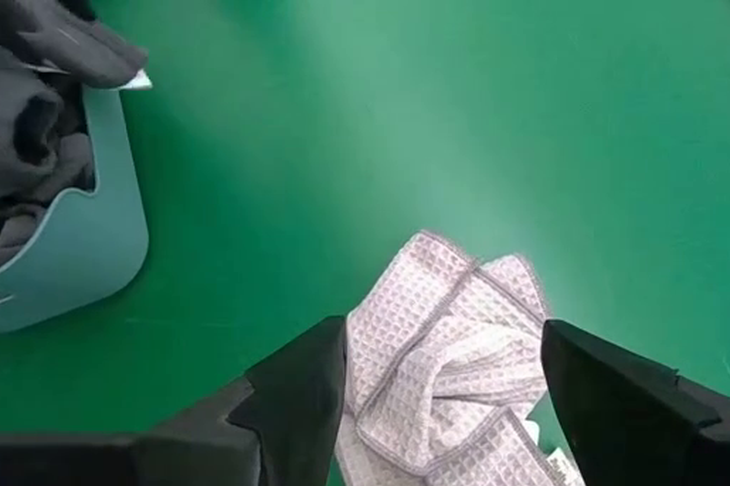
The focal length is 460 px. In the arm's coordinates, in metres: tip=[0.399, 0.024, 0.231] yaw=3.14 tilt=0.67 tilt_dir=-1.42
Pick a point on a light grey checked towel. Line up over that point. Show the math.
Light grey checked towel: at (437, 452)
Going straight down, the gripper lands at: (456, 377)
Gap right in the image ≈ -0.012 m
Gap up in the image ≈ -0.044 m
Image right, in the arm's axes = (cos(yaw), sin(yaw)) = (cos(3.14), sin(3.14)) = (-1.000, 0.002)
Image up, in the arm's axes = (-sin(yaw), cos(yaw)) = (-0.002, -1.000)
Move = gap right × image right + gap up × image up = -0.012 × (-1.000, 0.002) + (-0.044) × (-0.002, -1.000) = (0.012, 0.044) m
New position = tip + move = (0.399, 0.024) + (0.012, 0.044) = (0.411, 0.068) m
Length of the move = √(0.012² + 0.044²) = 0.046 m
Lined up already (within 0.02 m)? 0.046 ≥ 0.02, so no
